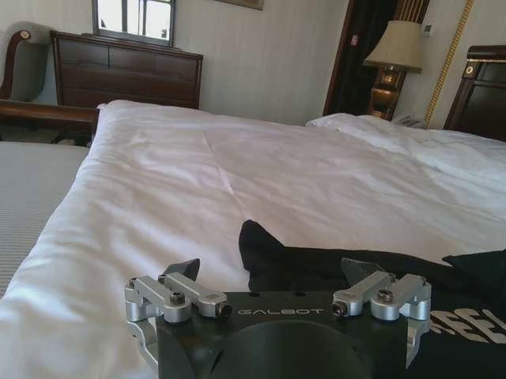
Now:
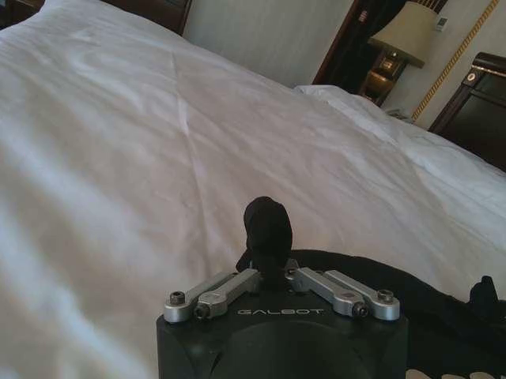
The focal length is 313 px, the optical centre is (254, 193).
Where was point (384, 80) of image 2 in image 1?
[388, 93]
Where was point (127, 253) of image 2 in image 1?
[222, 273]
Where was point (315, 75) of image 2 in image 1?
[323, 105]
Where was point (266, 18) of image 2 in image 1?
[268, 67]
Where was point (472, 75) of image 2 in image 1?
[470, 68]
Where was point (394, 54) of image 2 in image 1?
[391, 68]
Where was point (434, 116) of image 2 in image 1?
[446, 113]
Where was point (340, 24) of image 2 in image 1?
[335, 53]
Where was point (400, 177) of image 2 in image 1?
[410, 183]
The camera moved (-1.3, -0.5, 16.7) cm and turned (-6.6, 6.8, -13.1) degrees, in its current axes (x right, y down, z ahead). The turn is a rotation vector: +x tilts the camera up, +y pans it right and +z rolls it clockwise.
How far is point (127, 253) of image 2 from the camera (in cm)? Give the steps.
In image 1: (222, 273)
Lens distortion: small
Without the rotation = (222, 273) rotated by (6.6, -6.8, 13.1) degrees = (172, 224)
Disparity in x = 172 − 127 = 45 px
Pixels from centre = 172 − 254 = -82 px
Depth = (focal length × move right − pixels from centre × move ahead) ÷ disparity = (313 × (-1.3) − (-82) × 16.7) ÷ 45 = (-406.9 − (-1369.4)) ÷ 45 = 962.5 ÷ 45 = 21.4 cm
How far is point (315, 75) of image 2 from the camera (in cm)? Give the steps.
In image 1: (323, 105)
Lens distortion: small
Without the rotation = (323, 105) rotated by (6.6, -6.8, 13.1) degrees = (309, 82)
Disparity in y = 82 − 75 = 7 px, too small to triangulate
Estimated depth ≈ 352.9 cm
